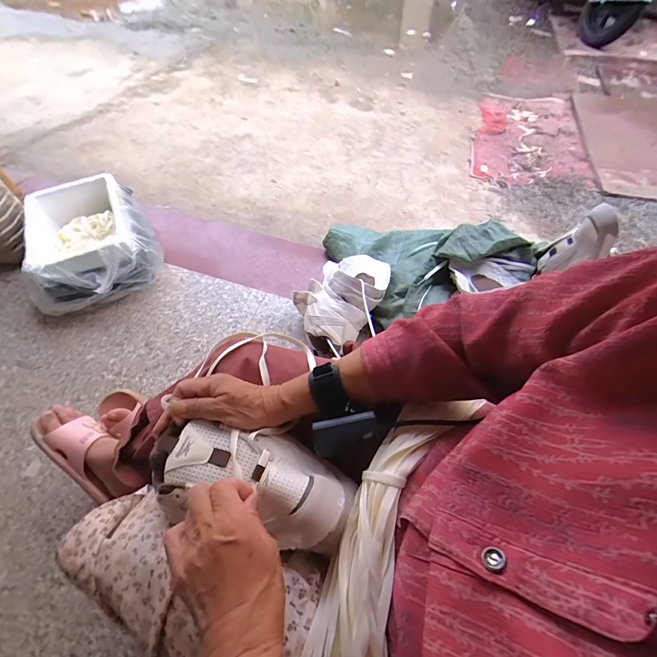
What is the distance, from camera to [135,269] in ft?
3.181

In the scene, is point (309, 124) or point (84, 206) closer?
point (84, 206)

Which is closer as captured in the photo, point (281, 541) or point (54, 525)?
point (281, 541)

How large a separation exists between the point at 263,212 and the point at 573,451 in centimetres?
128.2

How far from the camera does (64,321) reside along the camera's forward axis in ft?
3.318

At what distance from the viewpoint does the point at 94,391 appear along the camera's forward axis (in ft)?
2.917

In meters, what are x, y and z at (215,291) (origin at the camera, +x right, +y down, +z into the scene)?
(-0.342, -0.111, 1.061)

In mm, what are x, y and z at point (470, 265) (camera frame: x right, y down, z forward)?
(354, -156, 876)

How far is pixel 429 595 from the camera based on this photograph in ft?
0.676

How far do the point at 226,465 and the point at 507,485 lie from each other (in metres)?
0.253

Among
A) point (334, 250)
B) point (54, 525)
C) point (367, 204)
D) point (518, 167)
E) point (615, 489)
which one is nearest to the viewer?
point (615, 489)

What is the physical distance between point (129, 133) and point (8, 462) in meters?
1.548

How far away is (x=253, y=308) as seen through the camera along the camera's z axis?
1.019m

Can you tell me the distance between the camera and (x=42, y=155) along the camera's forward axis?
1.592 meters

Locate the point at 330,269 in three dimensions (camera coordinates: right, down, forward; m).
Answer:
(0.006, -0.162, 0.964)

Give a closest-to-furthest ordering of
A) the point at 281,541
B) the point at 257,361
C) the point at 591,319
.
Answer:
the point at 591,319 → the point at 281,541 → the point at 257,361

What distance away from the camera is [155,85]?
2.122 m

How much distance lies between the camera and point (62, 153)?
5.269 feet

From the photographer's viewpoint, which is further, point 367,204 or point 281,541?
point 367,204

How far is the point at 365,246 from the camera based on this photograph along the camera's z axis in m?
1.097

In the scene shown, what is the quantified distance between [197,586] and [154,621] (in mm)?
109

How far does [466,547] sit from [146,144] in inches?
77.99

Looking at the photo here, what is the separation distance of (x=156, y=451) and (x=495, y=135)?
225.3cm
